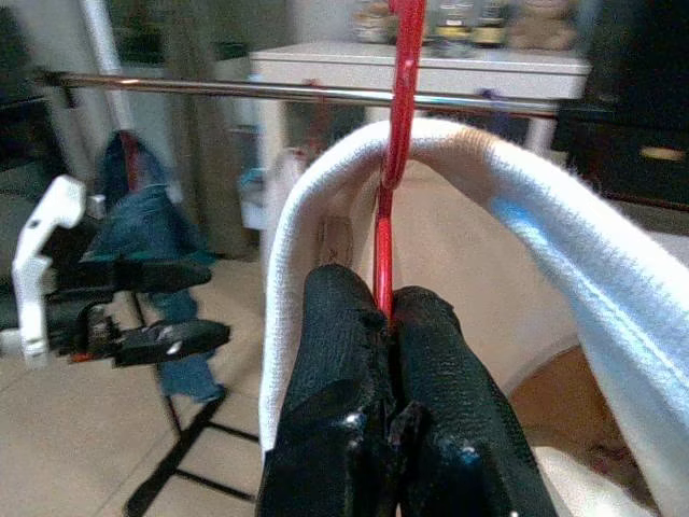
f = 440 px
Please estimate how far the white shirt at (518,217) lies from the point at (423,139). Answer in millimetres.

24 millimetres.

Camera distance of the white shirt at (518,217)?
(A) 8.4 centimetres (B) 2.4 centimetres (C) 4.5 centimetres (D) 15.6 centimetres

A

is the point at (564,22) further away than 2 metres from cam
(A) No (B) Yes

A

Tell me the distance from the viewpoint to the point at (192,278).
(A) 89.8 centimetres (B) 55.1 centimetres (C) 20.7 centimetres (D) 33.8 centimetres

D

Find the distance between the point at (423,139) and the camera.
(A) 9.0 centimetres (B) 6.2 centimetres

A

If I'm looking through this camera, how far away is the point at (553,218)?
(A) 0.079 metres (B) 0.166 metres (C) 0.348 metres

A

